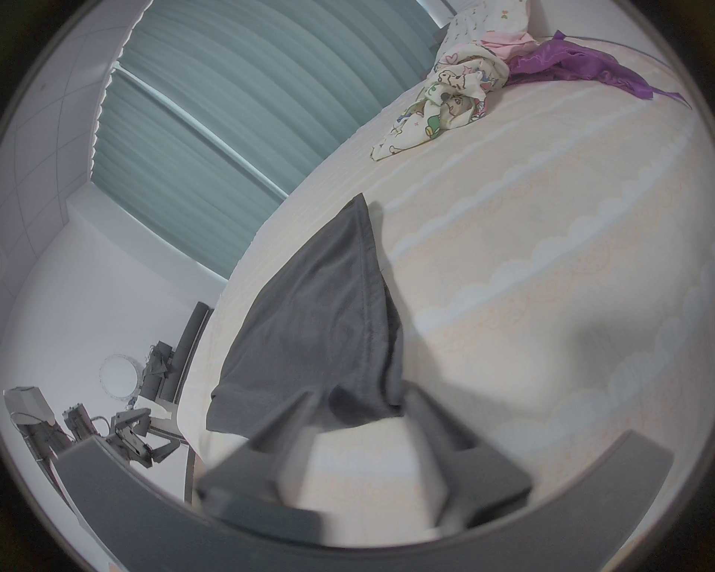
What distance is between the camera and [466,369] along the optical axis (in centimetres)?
8.4

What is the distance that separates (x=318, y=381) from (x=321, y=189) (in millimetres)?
570

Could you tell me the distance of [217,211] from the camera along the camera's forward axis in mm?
1614

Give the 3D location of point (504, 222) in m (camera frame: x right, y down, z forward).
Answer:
(0.101, -0.044, 0.108)

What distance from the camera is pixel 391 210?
0.692ft

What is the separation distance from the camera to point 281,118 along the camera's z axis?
109.5 cm

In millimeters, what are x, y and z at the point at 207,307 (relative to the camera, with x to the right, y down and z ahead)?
(-1842, 262, 2005)

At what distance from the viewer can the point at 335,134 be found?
1224 mm

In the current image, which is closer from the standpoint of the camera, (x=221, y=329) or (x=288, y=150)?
(x=221, y=329)

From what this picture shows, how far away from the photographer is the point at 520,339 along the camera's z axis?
7.3 centimetres

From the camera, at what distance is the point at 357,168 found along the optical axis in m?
0.414

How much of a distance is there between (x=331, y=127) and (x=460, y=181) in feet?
4.977

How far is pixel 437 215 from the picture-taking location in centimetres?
15.7

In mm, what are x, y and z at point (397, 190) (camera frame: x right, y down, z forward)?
(51, -120, 225)

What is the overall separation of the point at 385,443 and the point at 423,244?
144 millimetres

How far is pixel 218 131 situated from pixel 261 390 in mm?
1916

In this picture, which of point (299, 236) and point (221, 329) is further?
point (221, 329)

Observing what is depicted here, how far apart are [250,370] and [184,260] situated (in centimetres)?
270.2

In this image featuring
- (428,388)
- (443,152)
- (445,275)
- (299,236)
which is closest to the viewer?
(428,388)

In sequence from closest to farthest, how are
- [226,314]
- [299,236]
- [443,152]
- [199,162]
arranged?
[443,152] → [299,236] → [226,314] → [199,162]

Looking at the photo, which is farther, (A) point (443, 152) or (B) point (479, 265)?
(A) point (443, 152)

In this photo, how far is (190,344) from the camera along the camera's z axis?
1.694 meters
